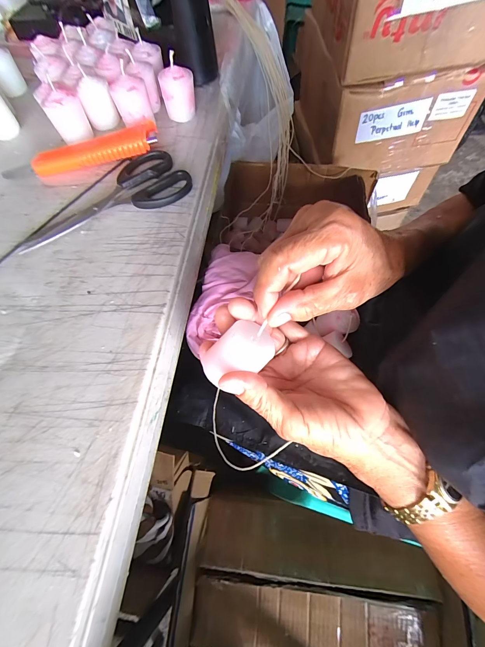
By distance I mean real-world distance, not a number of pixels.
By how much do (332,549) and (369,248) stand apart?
59.8 centimetres

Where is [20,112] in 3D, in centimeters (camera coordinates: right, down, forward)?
(-29.2, -27.7, 37.7)

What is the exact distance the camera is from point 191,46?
13.21 inches

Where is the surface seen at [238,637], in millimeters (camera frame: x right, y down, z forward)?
(-8, 564, 513)

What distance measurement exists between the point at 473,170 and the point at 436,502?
1645mm

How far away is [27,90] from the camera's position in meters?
0.416

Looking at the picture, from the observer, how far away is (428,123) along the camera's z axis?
25.12 inches

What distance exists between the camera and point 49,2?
450mm

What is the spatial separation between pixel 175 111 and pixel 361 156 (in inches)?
20.81

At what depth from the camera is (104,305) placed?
0.239 meters

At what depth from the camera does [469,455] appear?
0.159 metres

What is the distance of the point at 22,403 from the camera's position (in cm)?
20.6

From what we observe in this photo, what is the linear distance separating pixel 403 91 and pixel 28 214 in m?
0.705

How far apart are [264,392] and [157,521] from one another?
0.418 metres

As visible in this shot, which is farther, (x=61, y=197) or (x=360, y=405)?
(x=61, y=197)

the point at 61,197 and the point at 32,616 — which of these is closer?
the point at 32,616

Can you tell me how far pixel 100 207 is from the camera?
0.281 meters

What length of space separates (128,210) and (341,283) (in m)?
0.222

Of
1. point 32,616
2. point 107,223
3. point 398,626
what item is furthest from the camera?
point 398,626

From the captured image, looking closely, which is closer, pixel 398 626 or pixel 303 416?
pixel 303 416

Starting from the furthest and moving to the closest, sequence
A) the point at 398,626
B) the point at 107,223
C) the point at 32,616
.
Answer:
the point at 398,626
the point at 107,223
the point at 32,616

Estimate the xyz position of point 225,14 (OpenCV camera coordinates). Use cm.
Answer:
(-2.8, -51.7, 47.9)

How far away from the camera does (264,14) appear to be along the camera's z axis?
52.8 cm
